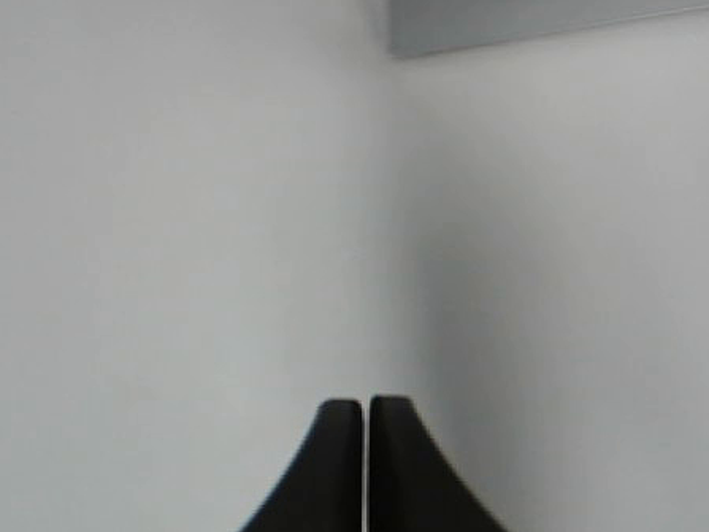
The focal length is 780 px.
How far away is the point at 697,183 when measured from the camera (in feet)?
1.17

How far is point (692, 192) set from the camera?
35.7 cm

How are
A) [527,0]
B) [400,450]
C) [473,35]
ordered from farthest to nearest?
[473,35] > [527,0] > [400,450]

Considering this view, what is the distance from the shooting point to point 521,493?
1.164 ft

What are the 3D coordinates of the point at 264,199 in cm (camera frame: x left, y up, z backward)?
(4.3, 3.1, -36.8)

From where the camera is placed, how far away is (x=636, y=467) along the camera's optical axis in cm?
35.3

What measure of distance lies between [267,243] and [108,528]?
0.15 m

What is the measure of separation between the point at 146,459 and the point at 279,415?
2.53 inches

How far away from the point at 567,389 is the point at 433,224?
0.316 ft

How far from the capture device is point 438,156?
1.196ft

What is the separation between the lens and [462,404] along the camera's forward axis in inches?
14.09

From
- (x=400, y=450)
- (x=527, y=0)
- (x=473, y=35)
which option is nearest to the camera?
(x=400, y=450)

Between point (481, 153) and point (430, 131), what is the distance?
26 mm

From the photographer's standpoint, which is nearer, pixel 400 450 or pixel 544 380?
pixel 400 450

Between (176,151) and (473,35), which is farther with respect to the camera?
(176,151)

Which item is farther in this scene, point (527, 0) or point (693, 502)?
point (693, 502)

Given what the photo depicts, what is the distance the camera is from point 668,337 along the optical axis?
1.164 ft

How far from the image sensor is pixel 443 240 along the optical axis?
362mm

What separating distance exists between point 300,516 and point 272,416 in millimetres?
283

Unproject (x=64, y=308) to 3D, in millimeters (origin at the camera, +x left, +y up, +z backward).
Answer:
(136, -20, -370)

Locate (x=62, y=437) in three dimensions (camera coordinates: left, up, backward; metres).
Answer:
(0.135, -0.079, -0.367)

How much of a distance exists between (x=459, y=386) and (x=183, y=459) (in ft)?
0.43

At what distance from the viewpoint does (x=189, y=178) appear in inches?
14.57
